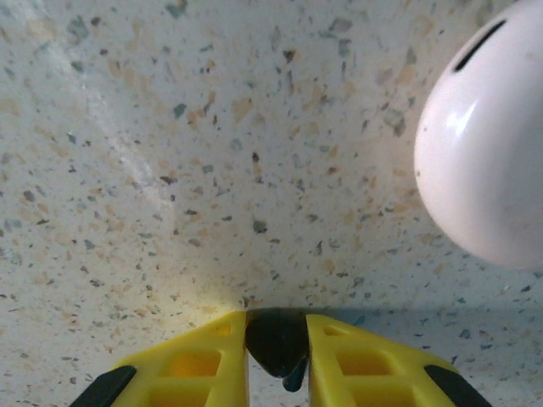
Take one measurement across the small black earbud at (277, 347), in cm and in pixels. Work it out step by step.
True size ≈ 1.7 cm
Edge pixels: (277, 309), (277, 377)
Size in pixels = 377 - 309 = 68 px
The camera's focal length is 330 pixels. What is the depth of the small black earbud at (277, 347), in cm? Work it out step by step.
Depth = focal length · true size / size in pixels = 330 · 1.7 / 68 = 8.2 cm
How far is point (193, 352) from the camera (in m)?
0.07
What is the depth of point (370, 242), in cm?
8.0
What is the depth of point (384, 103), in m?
0.06
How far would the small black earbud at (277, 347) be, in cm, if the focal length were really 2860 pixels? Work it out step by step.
Depth = focal length · true size / size in pixels = 2860 · 1.7 / 68 = 71.5 cm
